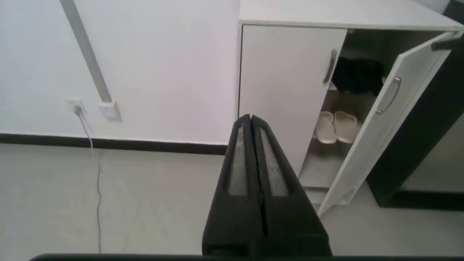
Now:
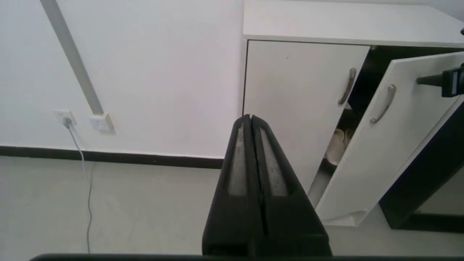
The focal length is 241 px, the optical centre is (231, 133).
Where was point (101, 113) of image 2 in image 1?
[110, 101]
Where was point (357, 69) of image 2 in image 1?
[337, 51]
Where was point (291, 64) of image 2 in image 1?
[280, 47]
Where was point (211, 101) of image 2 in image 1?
[211, 89]
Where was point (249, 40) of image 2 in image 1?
[243, 25]
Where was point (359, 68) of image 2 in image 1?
[339, 50]
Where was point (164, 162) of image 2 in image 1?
[167, 148]
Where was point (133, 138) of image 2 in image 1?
[138, 126]
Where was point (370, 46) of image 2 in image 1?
[348, 29]
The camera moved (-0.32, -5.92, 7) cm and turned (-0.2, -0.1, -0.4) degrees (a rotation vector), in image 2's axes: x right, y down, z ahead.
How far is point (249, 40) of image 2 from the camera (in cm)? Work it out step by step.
In image 1: (243, 25)
Lens distortion: small
Corrected for the turn = (243, 25) rotated by (0.2, 0.1, 0.4) degrees = (244, 24)
Parallax in y = 24 - 40 = -16 px
Pixels from centre = 24 - 133 = -109 px
Depth = (focal length * move down - pixels from centre * move ahead) / parallax = (241 * (-5.92) - (-109) * 7) / (-16) = (-1426.72 - (-763)) / (-16) = -663.72 / (-16) = 41.5 cm
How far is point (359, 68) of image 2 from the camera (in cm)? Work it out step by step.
In image 1: (339, 50)
Lens distortion: small
Corrected for the turn = (339, 50) rotated by (0.2, 0.1, 0.4) degrees = (340, 50)
Parallax in x = 340 - 359 = -19 px
Pixels from centre = 340 - 231 = 109 px
Depth = (focal length * move right - pixels from centre * move ahead) / parallax = (241 * (-0.32) - 109 * 7) / (-19) = (-77.12 - 763) / (-19) = -840.12 / (-19) = 44.2 cm
